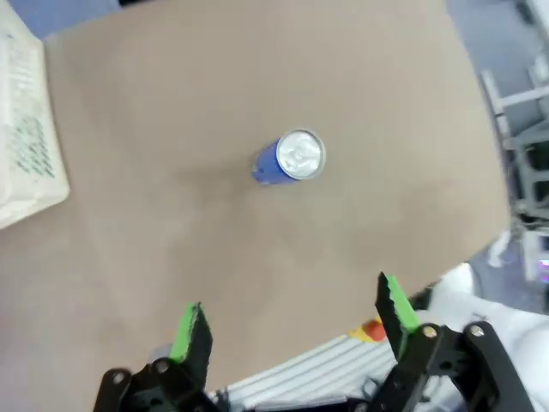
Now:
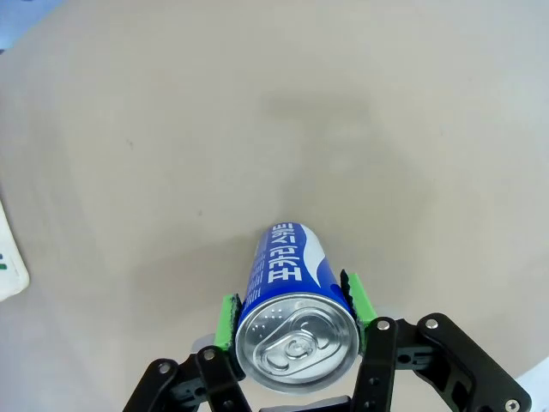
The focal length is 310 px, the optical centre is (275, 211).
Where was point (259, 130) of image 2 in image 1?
[254, 103]
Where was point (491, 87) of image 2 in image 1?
[374, 86]
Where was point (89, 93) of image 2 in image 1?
[151, 74]
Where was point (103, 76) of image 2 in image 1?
[161, 66]
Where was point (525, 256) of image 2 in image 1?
[410, 181]
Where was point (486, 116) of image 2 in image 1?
[372, 101]
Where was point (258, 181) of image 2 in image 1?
[253, 129]
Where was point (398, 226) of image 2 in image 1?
[328, 156]
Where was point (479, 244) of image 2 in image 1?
[377, 170]
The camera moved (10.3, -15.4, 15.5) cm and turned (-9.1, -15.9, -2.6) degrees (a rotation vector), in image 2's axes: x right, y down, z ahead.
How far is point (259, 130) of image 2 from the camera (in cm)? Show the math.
Same point in image 1: (254, 103)
Lens distortion: small
With the camera's turn undone = (254, 103) rotated by (9.1, 15.9, 2.6) degrees = (350, 42)
Parallax in x = 350 - 259 = 91 px
Pixels from centre = 350 - 275 = 75 px
Depth = (focal length * move right - pixels from centre * move ahead) / parallax = (310 * 10.3 - 75 * 15.5) / 91 = (3193 - 1162.5) / 91 = 2030.5 / 91 = 22.3 cm
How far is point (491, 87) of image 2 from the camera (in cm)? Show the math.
Same point in image 1: (374, 86)
Lens distortion: too large to triangulate
Depth by eye: about 21.2 cm
